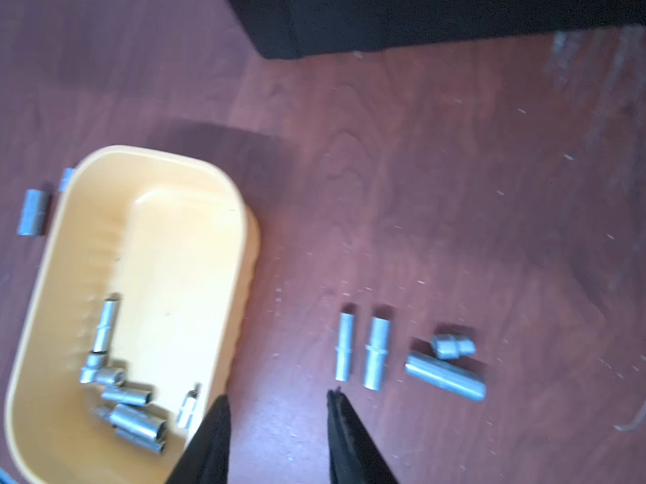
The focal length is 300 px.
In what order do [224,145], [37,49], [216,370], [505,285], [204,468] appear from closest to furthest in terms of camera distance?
[204,468], [216,370], [505,285], [224,145], [37,49]

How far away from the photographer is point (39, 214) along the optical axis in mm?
289

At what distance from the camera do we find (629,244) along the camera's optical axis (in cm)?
22.0

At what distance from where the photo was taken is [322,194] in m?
0.25

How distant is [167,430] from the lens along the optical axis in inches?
9.69

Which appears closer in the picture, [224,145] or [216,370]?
[216,370]

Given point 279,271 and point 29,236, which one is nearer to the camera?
point 279,271

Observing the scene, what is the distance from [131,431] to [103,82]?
0.33 m

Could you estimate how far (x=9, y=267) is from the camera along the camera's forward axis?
29.4 cm

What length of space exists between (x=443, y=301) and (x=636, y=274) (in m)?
0.11

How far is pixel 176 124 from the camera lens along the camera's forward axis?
28.2 centimetres

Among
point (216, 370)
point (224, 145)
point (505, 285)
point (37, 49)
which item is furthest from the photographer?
point (37, 49)

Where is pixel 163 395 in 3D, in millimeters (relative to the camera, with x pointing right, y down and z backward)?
(-140, 126, -251)

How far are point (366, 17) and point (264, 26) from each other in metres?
0.08

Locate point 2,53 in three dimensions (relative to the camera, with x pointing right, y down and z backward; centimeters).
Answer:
(-39.7, -21.9, -32.9)

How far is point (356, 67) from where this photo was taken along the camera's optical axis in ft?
0.86

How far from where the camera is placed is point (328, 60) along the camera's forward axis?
266 millimetres

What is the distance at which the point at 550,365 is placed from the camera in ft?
0.72

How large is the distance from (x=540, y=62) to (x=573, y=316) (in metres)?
0.17

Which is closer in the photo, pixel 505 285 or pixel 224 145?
pixel 505 285

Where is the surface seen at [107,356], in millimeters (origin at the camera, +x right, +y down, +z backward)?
(-201, 99, -260)

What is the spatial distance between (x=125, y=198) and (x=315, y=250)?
0.18 metres

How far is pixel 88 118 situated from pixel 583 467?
493 millimetres
